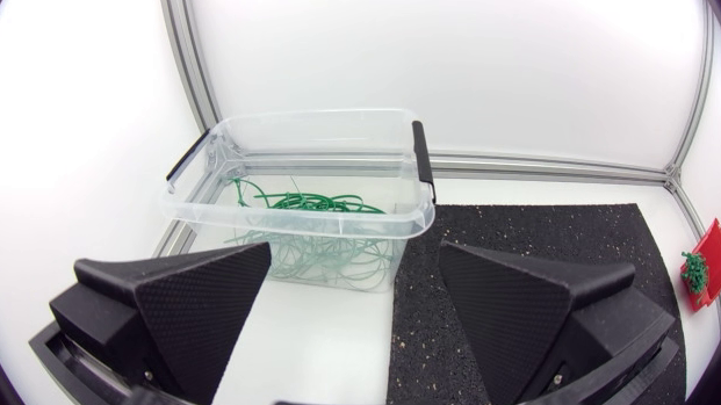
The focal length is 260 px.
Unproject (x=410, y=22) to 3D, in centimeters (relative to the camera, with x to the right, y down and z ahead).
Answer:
(8.0, -27.6, 33.4)

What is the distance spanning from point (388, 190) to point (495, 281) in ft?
1.33

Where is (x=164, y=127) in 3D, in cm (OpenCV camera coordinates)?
(-33.9, -12.4, 34.9)

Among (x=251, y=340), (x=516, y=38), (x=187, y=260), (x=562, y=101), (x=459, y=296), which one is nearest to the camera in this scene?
(x=187, y=260)

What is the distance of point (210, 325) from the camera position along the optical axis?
2.51 inches

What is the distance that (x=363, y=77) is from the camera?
41.0 centimetres

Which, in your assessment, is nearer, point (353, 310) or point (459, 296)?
point (459, 296)

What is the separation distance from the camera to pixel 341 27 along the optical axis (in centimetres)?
34.9

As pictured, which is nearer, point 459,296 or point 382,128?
point 459,296

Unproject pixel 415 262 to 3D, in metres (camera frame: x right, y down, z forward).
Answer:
(0.075, 0.083, 0.349)

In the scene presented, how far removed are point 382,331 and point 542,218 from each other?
32.6cm

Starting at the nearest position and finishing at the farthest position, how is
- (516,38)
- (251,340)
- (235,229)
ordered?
(235,229) → (251,340) → (516,38)

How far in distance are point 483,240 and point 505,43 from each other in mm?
326

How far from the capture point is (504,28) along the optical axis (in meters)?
0.31

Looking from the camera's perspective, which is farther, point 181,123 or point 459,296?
point 181,123

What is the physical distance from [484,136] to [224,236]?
47.4cm

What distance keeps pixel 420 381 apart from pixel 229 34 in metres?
0.59

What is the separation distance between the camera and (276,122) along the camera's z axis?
1.122ft

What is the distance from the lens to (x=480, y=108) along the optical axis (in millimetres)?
425

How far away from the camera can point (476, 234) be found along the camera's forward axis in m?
0.37

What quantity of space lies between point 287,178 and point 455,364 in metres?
0.44

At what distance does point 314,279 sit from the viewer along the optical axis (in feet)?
1.05

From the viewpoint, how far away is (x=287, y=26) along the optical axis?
349mm
